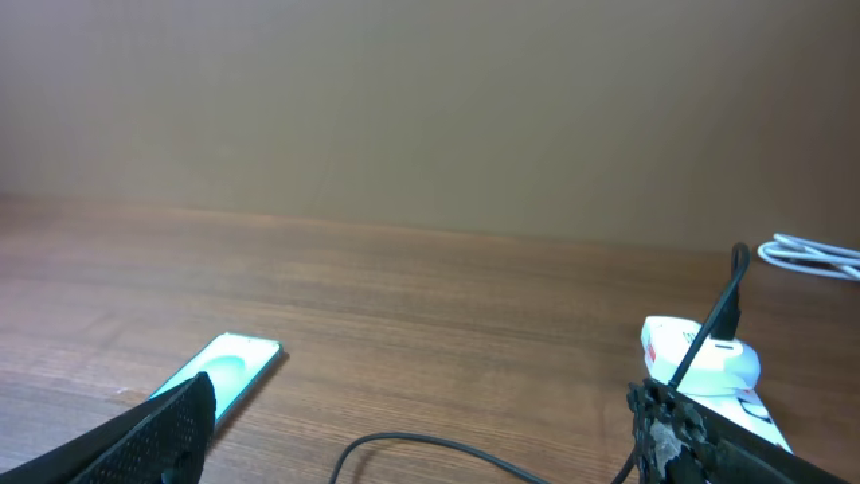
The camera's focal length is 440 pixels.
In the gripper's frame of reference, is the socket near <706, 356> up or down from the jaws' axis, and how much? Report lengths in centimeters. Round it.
13 cm down
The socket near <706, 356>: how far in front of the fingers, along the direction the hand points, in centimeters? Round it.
17 cm
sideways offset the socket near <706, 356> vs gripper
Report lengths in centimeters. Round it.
20 cm right
